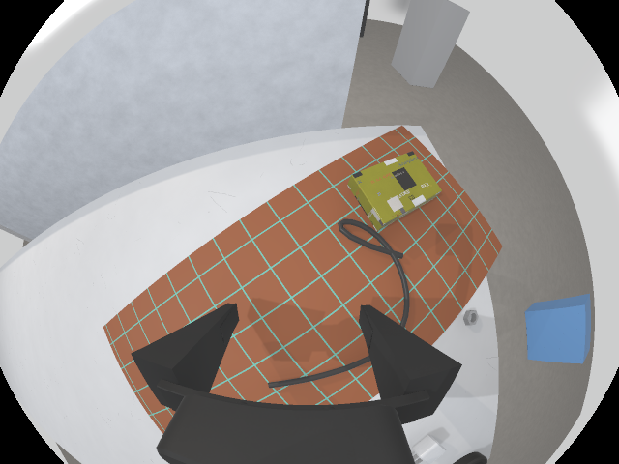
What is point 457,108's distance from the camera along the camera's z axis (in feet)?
5.280

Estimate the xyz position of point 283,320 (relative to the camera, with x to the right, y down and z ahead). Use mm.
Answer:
(-23, 78, 174)

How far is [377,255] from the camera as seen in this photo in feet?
0.635

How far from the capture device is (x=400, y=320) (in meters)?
0.175

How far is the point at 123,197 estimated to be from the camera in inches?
8.25

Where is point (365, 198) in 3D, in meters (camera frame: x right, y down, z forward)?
(0.053, -0.032, 0.192)

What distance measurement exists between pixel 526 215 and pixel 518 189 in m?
0.271

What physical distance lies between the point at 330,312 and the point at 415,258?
0.331 ft

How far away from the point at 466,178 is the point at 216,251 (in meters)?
1.800

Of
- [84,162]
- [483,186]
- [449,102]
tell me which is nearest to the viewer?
[84,162]

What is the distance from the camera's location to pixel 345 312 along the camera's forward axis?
17.7 centimetres

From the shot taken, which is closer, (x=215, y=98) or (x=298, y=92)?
(x=215, y=98)

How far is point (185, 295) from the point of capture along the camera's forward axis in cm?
17.7

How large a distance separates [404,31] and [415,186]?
2468 mm

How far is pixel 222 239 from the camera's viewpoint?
0.640 feet

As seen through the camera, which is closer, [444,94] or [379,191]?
[379,191]

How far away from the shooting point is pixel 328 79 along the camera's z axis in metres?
0.438
